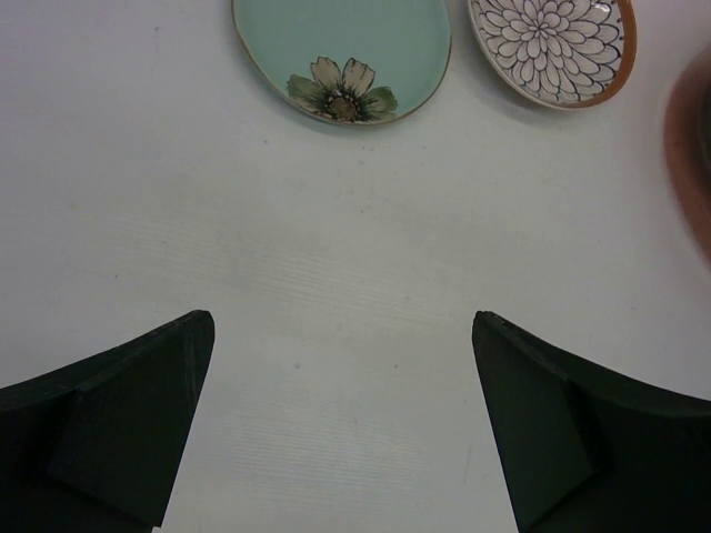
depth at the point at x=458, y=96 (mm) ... 417
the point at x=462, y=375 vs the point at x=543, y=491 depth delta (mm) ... 294
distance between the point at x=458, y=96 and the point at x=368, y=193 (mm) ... 139
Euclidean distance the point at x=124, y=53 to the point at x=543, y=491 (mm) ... 394
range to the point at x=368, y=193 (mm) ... 381
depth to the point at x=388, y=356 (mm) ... 371
